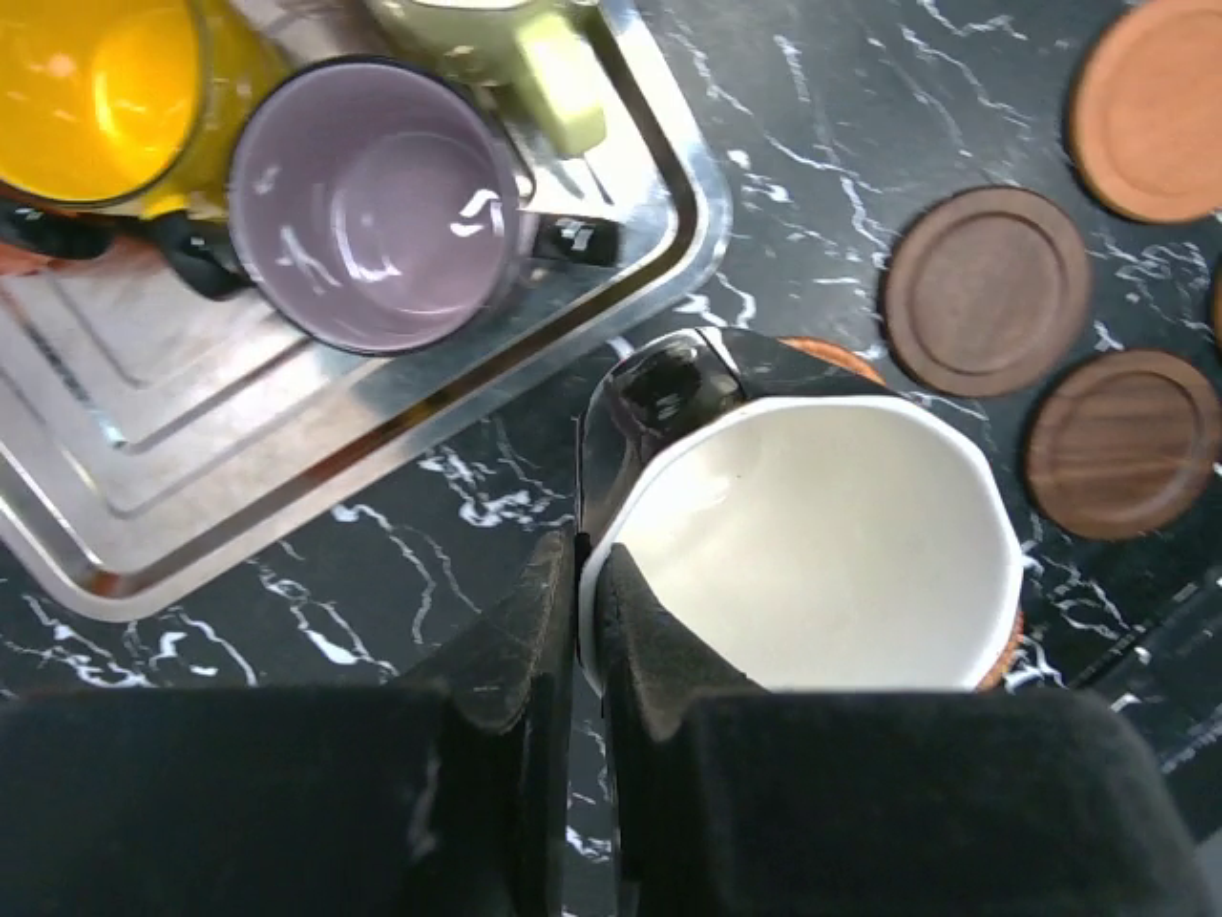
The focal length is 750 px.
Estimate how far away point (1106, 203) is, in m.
0.311
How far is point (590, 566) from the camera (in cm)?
12.8
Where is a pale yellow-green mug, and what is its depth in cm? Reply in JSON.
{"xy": [489, 42], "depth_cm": 21.2}
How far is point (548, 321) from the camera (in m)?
0.321
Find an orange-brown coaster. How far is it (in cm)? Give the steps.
Location: (1127, 438)
Edge pixels: (1123, 352), (1123, 537)
Size in pixels = 537 - 352 = 185 px
Physical size: about 8.7 cm
Distance = focal length * physical size / size in pixels = 750 * 8.7 / 185 = 35.3 cm
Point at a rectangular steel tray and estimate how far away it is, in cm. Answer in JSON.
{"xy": [176, 425], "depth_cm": 32.9}
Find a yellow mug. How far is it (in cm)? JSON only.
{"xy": [128, 96], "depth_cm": 28.6}
